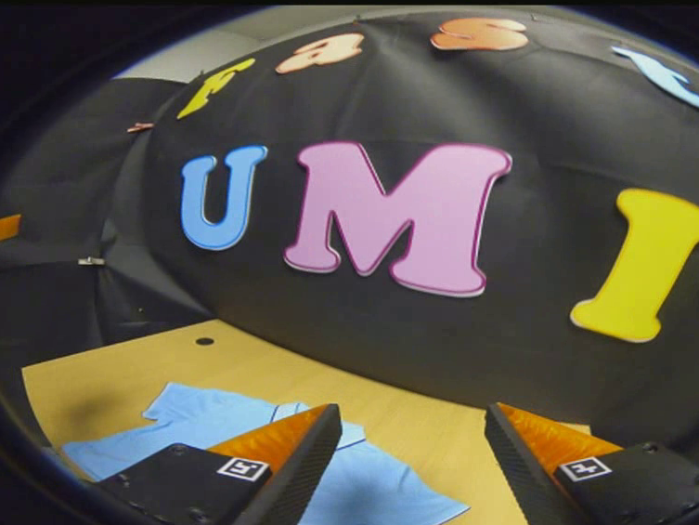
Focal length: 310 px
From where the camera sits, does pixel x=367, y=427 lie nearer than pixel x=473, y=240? No
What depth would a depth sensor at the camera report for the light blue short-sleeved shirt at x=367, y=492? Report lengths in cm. 30 centimeters
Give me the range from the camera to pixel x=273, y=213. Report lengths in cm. 62 centimeters
